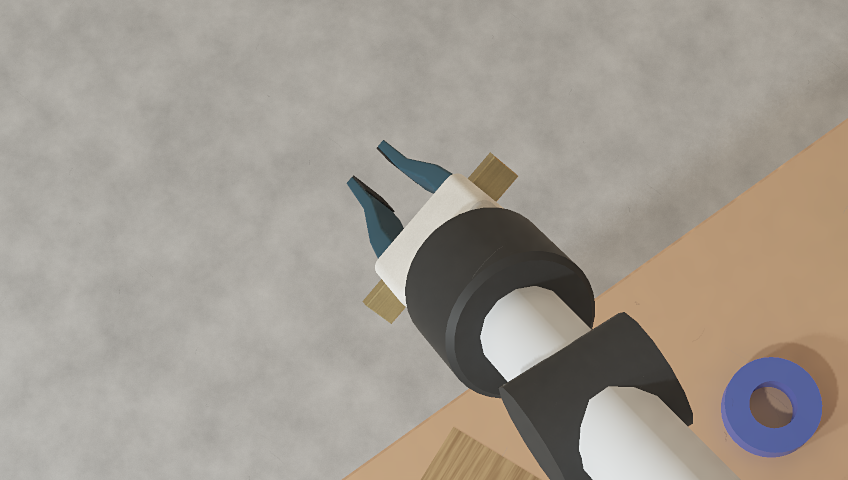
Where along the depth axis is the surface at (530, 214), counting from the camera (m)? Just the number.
2.18
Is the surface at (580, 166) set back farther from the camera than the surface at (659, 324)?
Yes
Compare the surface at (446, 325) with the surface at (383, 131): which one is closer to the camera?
surface at (446, 325)
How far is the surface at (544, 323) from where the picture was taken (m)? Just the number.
0.77
